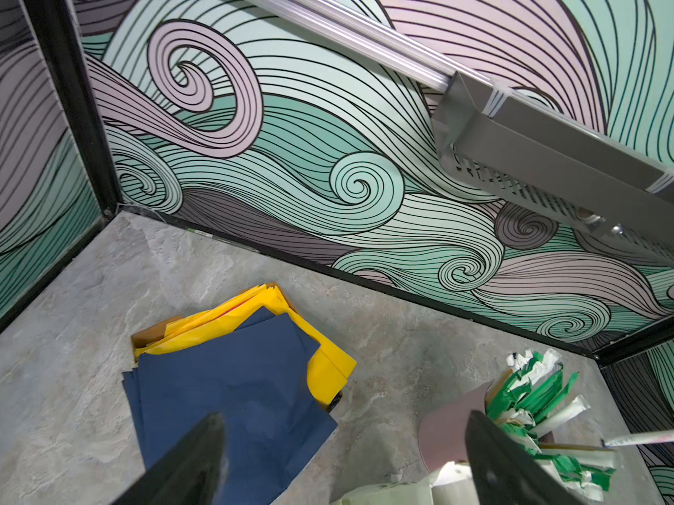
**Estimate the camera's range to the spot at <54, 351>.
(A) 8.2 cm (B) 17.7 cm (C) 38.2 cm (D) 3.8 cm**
C

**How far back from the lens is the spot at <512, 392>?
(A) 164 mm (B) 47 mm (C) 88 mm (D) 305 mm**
D

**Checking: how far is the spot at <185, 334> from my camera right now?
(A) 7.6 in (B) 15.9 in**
B

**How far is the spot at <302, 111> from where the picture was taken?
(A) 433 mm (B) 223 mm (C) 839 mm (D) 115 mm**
A

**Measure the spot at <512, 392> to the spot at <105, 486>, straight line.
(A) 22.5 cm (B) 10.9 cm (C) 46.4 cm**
C

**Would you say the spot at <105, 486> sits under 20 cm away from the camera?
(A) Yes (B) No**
B

